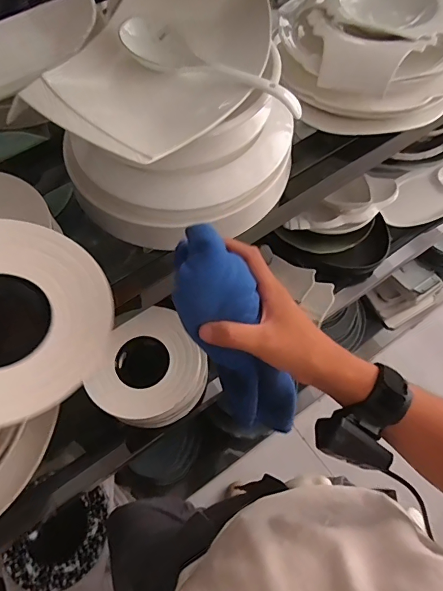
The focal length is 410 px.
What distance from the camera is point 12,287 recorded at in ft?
1.208

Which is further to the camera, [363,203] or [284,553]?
[363,203]

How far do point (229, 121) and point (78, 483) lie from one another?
1.088 m

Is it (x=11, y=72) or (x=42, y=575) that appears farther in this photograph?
(x=42, y=575)

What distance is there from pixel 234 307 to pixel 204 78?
0.283 m

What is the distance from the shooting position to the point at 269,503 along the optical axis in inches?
17.74

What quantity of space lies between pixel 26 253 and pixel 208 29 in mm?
340

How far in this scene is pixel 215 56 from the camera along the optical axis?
476 mm

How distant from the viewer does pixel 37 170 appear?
0.891 meters

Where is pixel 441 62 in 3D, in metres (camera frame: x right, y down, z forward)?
(0.313, -0.331, 0.587)

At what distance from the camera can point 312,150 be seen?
72.2 centimetres

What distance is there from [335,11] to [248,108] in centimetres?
29.5

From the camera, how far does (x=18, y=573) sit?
1.018 m

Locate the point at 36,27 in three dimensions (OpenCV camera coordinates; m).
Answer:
(-0.290, -0.419, 0.647)

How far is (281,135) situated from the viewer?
24.43 inches

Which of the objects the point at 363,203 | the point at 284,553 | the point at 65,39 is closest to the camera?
the point at 284,553

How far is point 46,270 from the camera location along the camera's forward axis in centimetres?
39.7

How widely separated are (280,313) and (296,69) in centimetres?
42.5

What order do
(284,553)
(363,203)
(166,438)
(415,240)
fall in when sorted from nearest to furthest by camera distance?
(284,553)
(363,203)
(166,438)
(415,240)

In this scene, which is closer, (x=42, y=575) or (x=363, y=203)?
(x=363, y=203)

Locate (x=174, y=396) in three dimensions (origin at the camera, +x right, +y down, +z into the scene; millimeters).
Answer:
(-82, 177, 720)

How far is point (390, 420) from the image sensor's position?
36.6cm

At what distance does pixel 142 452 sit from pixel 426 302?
101.7cm
